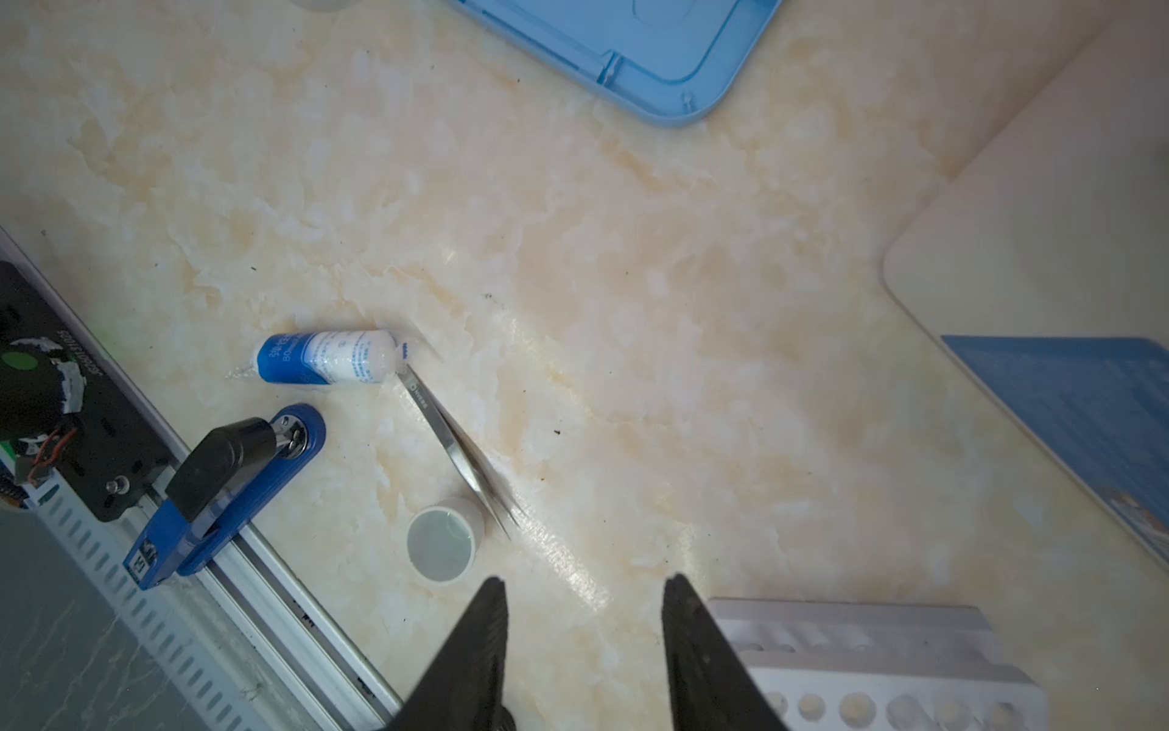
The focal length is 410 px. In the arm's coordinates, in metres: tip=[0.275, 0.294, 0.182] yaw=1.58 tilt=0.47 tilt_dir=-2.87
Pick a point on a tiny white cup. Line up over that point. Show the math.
Tiny white cup: at (444, 531)
Where the gripper would land: (610, 444)
Error right in the picture ~ -0.100 m
Error up in the picture ~ -0.047 m
Picture right, in the arm's axes = (cos(yaw), sin(yaw)) = (cos(1.58), sin(1.58)) = (-0.009, 1.000)
Picture up, in the arm's axes = (-sin(yaw), cos(yaw)) = (-1.000, -0.009)
Move = error right * picture right + error up * picture up = -0.100 * (-0.009, 1.000) + (-0.047) * (-1.000, -0.009) = (0.048, -0.100) m
New position = tip + move = (0.275, 0.294) + (0.048, -0.100) = (0.323, 0.194) m
Distance to move = sqrt(0.048**2 + (-0.100)**2) = 0.111 m
Already lined up (within 0.02 m)? 0.111 >= 0.02, so no
